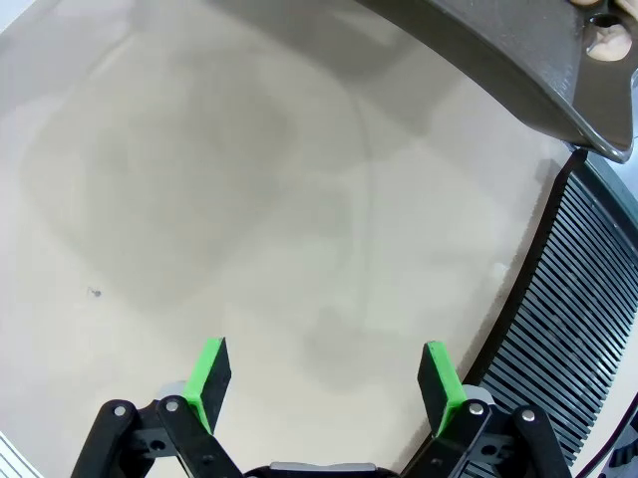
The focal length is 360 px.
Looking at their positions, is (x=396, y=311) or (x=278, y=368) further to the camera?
(x=396, y=311)

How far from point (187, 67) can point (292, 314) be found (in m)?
0.23

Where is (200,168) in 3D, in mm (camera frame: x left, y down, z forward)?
(93, -64, 266)

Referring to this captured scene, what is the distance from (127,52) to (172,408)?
1.083 feet

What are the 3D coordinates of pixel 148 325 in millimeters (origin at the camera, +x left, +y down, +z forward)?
(128, 57, 242)

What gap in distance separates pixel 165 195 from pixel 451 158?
24.7 centimetres

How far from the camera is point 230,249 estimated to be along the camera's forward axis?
0.26 meters

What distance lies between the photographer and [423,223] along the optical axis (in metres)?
0.29

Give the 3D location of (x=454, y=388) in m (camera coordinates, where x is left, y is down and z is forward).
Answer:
(-0.042, 0.044, 0.100)

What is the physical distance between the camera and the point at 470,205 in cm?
29.8

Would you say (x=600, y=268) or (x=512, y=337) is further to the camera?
(x=600, y=268)

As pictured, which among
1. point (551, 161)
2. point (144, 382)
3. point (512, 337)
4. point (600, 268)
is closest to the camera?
point (144, 382)

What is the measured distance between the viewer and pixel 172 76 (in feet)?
0.90

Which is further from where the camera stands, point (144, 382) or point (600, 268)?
point (600, 268)

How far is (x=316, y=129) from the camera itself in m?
0.29

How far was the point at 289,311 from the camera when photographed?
0.853ft

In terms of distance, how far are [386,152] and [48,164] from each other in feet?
0.99

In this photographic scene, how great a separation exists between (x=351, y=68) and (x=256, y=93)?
9.2 centimetres

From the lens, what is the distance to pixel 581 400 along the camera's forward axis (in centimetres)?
26.4

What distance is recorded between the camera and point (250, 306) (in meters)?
0.26

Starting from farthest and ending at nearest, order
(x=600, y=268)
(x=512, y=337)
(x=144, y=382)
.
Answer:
(x=600, y=268) → (x=512, y=337) → (x=144, y=382)

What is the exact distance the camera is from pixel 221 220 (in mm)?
262

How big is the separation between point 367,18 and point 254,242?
10.33 inches
